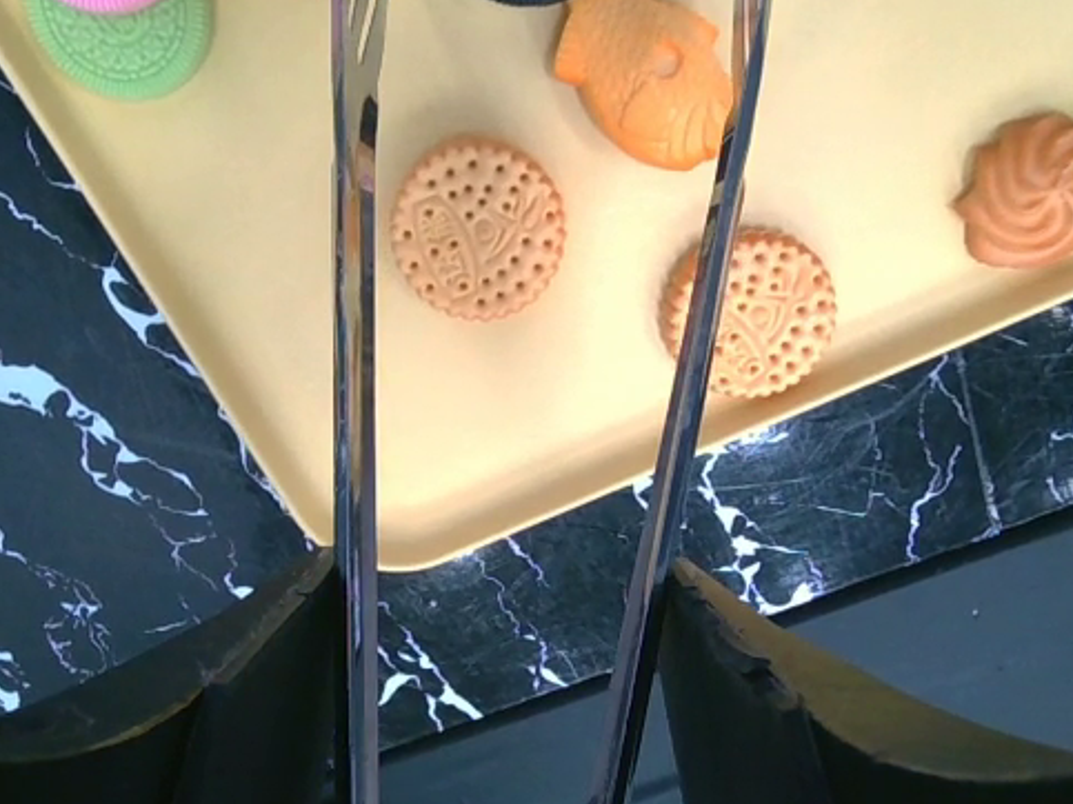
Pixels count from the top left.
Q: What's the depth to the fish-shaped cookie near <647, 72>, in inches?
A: 8.4
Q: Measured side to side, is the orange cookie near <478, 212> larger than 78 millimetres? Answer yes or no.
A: No.
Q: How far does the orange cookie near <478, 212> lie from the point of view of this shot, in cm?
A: 23.1
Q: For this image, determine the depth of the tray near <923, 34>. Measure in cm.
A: 22.4
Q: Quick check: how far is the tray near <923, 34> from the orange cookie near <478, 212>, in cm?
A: 12.5
